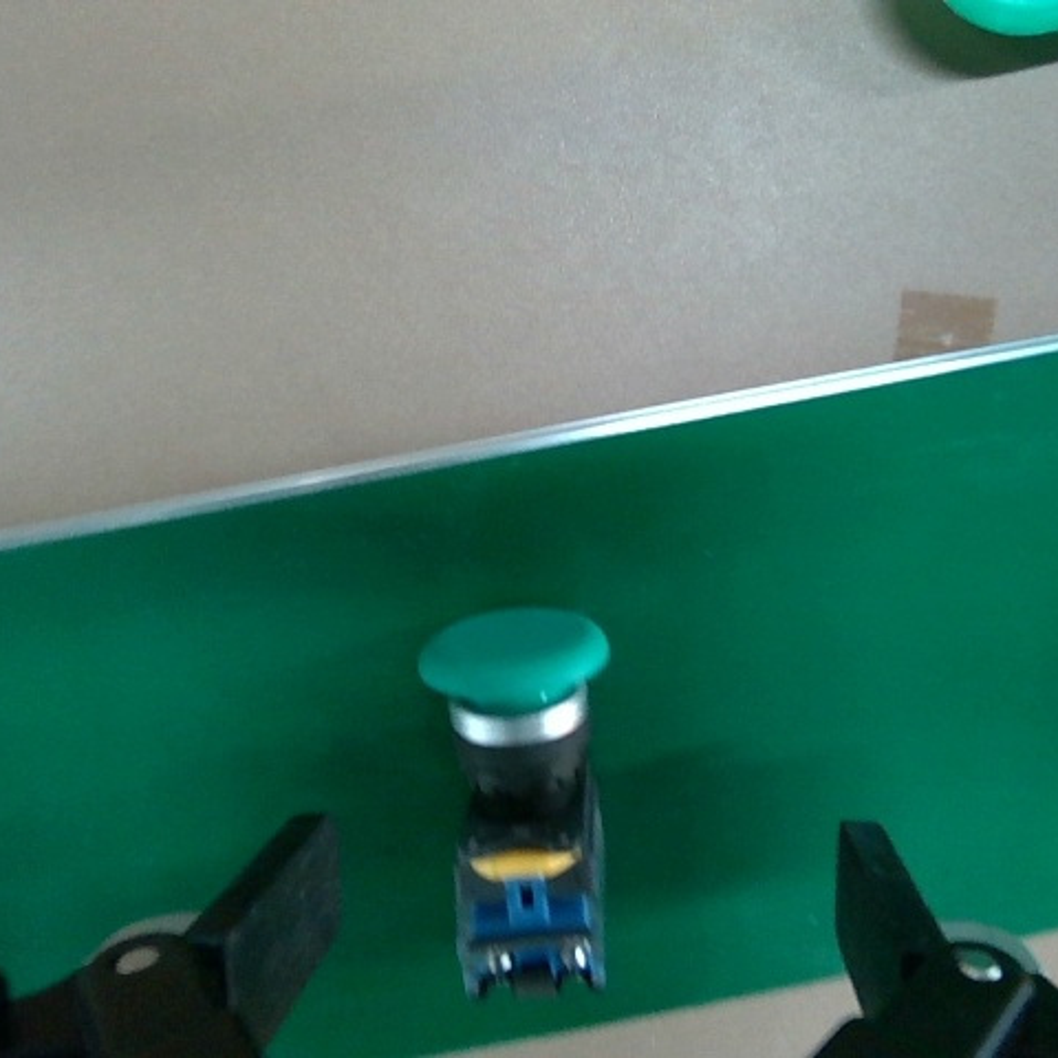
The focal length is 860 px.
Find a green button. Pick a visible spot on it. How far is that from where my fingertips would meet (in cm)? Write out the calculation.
Where the fingertips would meet: at (595, 843), depth ≈ 16.4 cm
Green button: at (514, 794), depth ≈ 18.6 cm
Forward = object depth − fingertip depth = 18.6 − 16.4 = 2.2 cm
Right of the fingertips ≈ -1.9 cm
Down from the fingertips ≈ -0.2 cm
Straight-line distance = √(forward² + right² + down²) = √(2.2² + (-1.9)² + (-0.2)²) = 2.9 cm
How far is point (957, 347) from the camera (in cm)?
25.7
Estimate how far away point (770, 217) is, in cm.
24.5
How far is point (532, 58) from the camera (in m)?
0.231
